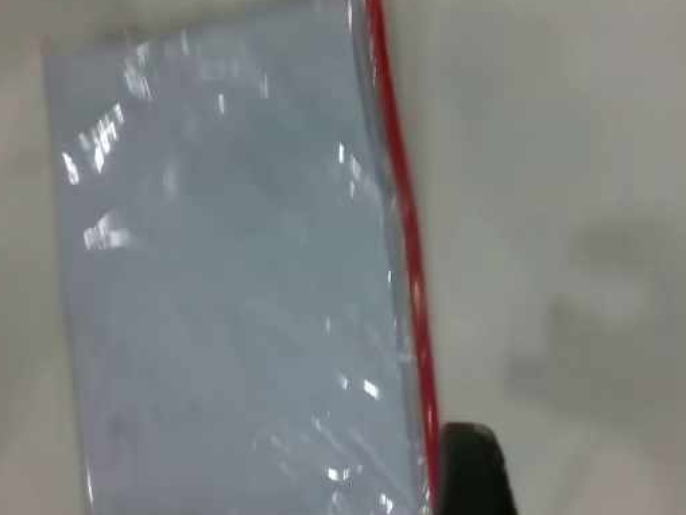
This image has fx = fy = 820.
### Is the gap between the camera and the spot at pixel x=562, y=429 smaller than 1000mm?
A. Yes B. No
A.

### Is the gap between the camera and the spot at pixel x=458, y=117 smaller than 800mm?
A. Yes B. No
A.

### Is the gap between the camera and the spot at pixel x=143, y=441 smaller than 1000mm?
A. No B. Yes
B.

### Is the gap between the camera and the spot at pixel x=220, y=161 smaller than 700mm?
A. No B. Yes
B.

